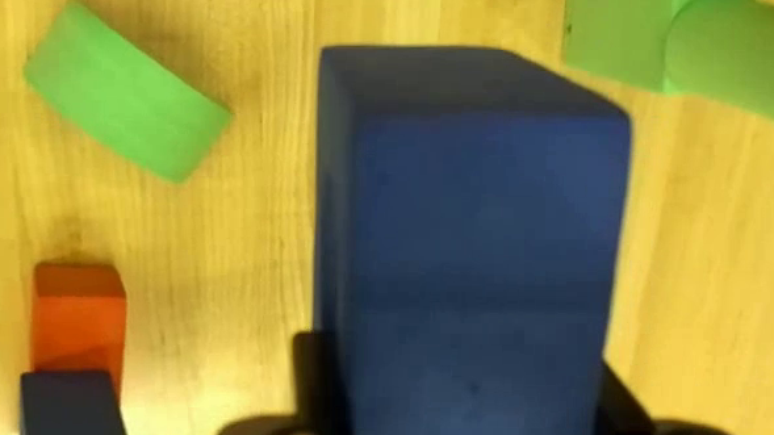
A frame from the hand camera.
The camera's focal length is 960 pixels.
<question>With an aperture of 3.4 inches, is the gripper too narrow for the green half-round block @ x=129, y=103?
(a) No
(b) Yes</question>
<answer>a</answer>
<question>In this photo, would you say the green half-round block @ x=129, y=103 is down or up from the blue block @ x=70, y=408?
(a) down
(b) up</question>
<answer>b</answer>
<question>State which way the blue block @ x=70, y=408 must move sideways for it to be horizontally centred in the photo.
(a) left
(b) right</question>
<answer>b</answer>
